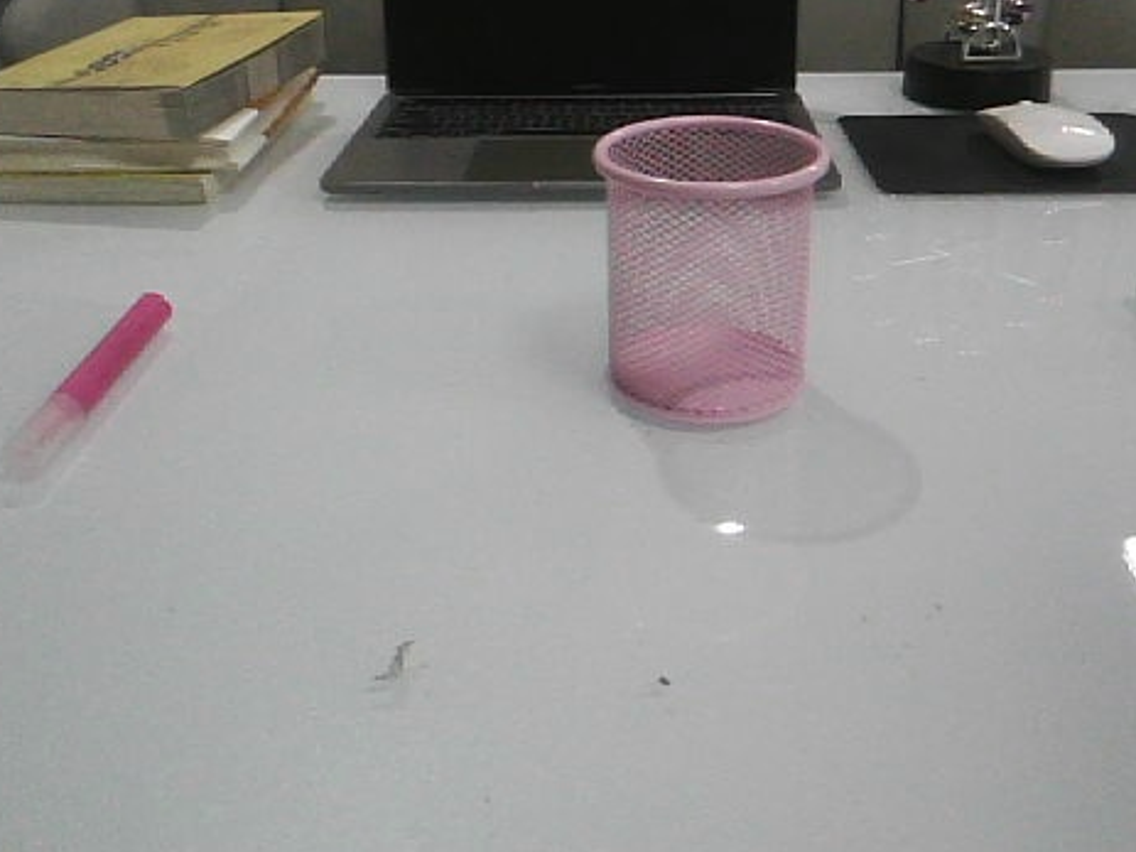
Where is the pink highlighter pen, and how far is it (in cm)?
(101, 374), 48.1 cm
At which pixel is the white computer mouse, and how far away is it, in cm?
(1048, 133), 73.3 cm
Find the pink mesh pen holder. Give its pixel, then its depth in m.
(710, 217), 0.427 m
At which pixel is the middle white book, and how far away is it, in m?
(231, 143), 0.705 m
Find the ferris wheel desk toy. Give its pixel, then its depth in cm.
(982, 67), 86.8 cm
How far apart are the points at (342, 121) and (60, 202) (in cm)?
21.9
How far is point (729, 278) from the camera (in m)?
0.44
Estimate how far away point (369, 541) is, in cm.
40.2
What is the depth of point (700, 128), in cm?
49.8
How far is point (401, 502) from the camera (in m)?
0.42
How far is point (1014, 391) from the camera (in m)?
0.49
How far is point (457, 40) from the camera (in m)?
0.88
